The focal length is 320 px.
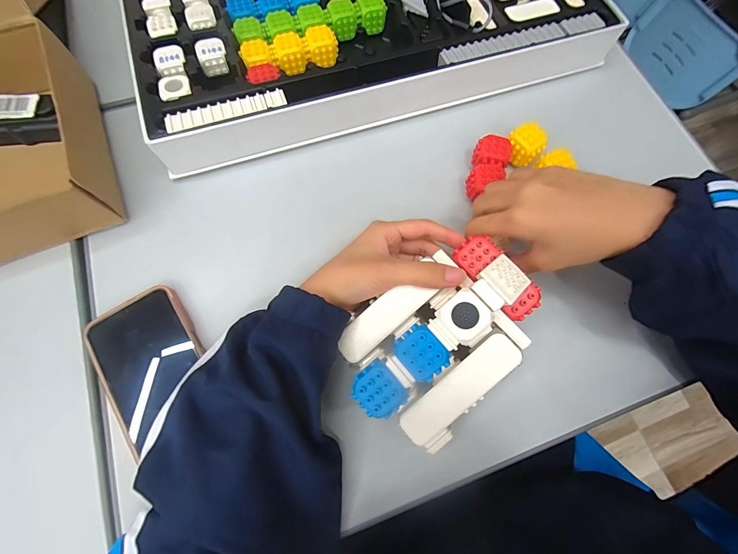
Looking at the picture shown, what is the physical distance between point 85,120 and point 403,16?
0.357 meters

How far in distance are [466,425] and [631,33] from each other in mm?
1671

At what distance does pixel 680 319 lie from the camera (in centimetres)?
24.9

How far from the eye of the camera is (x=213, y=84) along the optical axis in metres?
0.335

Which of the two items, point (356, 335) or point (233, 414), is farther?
point (356, 335)

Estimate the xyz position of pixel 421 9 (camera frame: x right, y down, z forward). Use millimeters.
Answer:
(62, -313, 379)

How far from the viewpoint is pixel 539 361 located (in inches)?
12.19

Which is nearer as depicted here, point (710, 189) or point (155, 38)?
point (710, 189)

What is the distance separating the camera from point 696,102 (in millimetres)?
1128

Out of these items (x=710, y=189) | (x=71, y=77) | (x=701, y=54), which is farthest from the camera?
(x=701, y=54)

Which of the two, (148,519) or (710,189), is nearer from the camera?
(148,519)

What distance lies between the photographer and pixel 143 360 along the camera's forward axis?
11.70 inches

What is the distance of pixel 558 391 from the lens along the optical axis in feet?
0.992

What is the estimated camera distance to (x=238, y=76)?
0.334 m

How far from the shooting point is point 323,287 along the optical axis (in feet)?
0.847

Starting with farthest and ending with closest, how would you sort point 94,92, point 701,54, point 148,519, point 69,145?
point 701,54, point 94,92, point 69,145, point 148,519

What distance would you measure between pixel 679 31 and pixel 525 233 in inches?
58.63

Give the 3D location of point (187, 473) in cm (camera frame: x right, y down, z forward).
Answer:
(-11.7, 12.6, 20.9)

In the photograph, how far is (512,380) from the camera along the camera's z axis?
30.8 centimetres

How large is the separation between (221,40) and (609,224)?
41.8 centimetres

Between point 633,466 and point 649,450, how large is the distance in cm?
6.2

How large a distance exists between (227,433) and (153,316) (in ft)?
0.517

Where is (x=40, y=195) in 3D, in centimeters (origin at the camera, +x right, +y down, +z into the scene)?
(-26.9, -6.7, 26.6)
